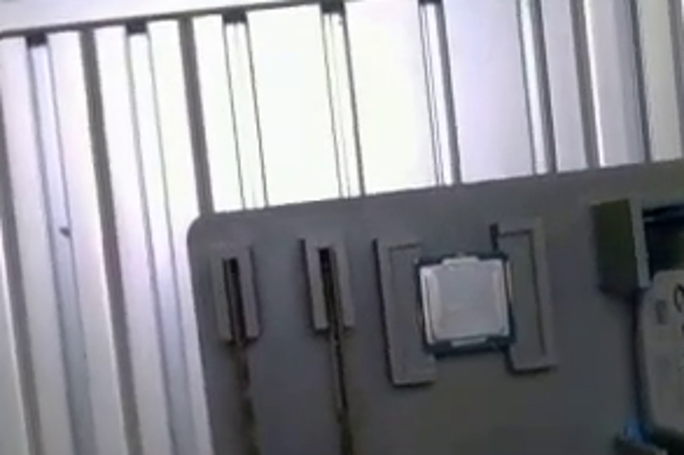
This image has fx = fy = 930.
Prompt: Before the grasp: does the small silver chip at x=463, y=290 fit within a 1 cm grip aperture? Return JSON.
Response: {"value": false}

